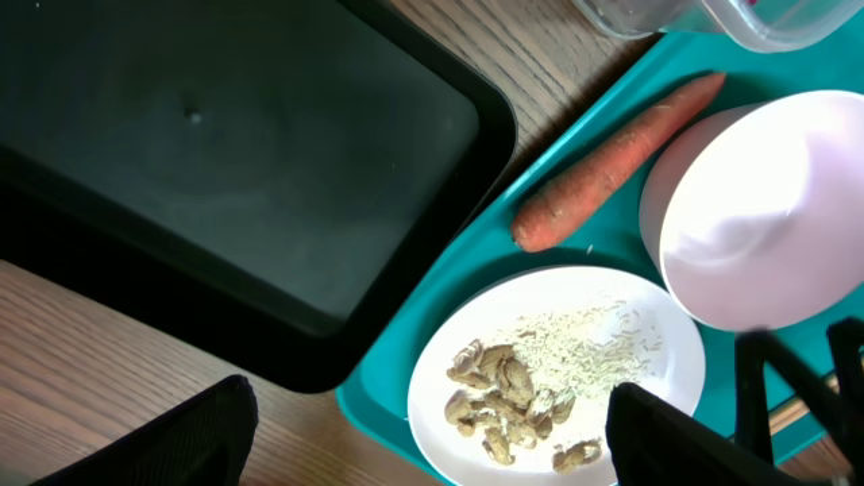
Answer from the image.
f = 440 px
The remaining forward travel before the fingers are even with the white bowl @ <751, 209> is 16.4 centimeters.
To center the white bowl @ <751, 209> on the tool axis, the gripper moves 18.4 centimeters to the right and 2.1 centimeters down.
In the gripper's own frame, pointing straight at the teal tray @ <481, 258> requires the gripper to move down.
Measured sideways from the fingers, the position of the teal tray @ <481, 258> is 2.8 centimeters to the right.
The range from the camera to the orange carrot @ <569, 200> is 21.6 centimeters.
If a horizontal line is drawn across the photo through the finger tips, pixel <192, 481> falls below it.
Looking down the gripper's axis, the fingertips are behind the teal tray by 15.4 centimeters.
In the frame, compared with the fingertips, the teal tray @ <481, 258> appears higher.
